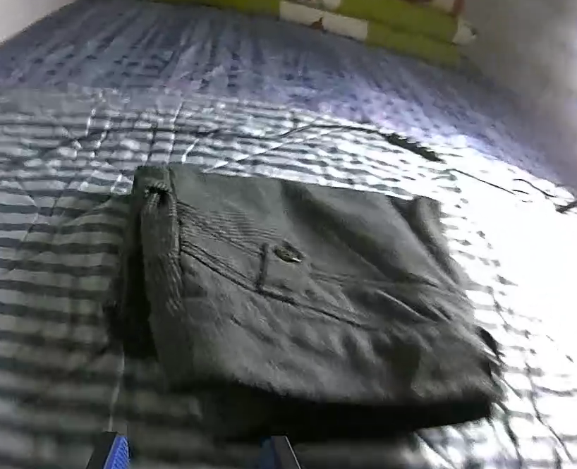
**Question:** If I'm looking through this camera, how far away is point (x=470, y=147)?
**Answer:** 676 millimeters.

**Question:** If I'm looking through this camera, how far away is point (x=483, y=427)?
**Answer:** 271 millimeters.

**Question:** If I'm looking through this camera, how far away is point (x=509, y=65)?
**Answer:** 1133 millimeters.

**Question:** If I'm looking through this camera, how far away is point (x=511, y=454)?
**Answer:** 258 millimeters.

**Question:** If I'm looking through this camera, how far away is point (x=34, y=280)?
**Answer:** 264 millimeters.

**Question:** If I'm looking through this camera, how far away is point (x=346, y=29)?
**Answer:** 1084 millimeters.

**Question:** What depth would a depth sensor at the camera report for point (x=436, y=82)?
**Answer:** 975 millimeters.

